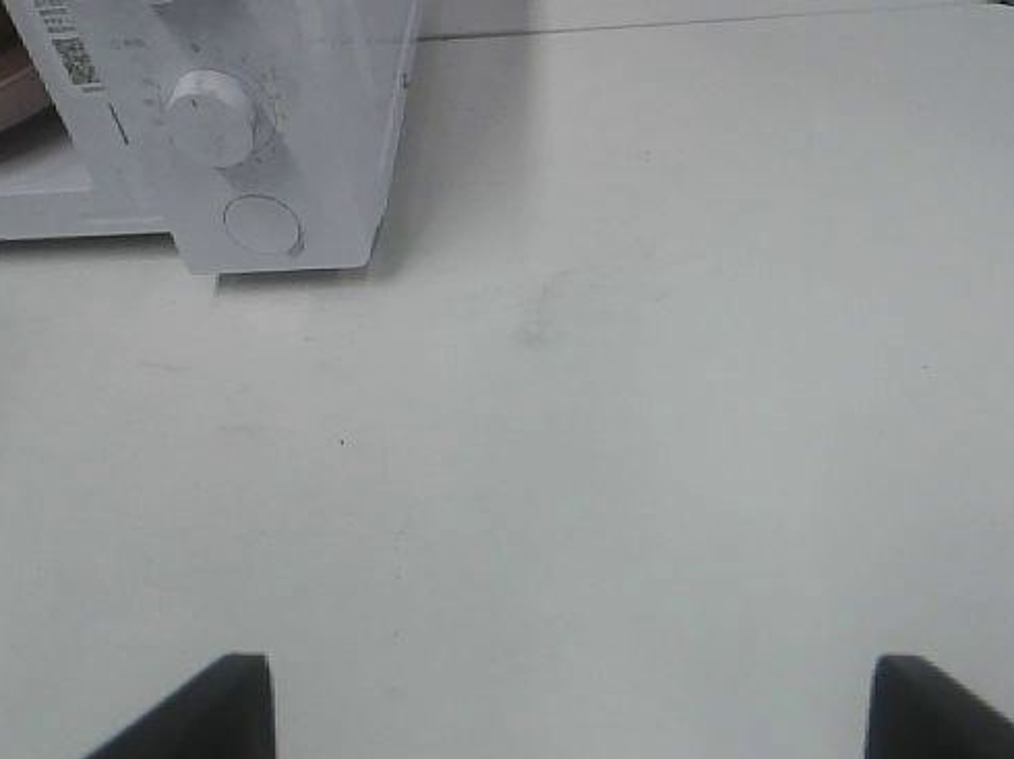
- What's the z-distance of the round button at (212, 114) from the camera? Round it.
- About 17 inches
